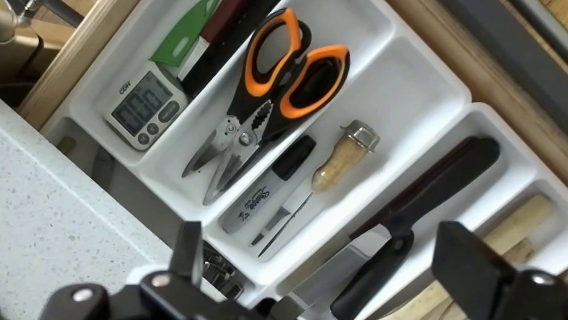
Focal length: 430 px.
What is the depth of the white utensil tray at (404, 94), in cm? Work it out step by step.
Physical size ≈ 28.1 cm
Edges: (245, 280), (436, 56)
Size in pixels = √((436 - 245)² + (280 - 56)²) = 294 px
Distance from the camera = focal length × physical size / size in pixels = 430 × 28.1 / 294 = 41.1 cm
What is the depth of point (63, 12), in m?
0.461
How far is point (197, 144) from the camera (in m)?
0.461
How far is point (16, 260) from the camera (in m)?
0.352
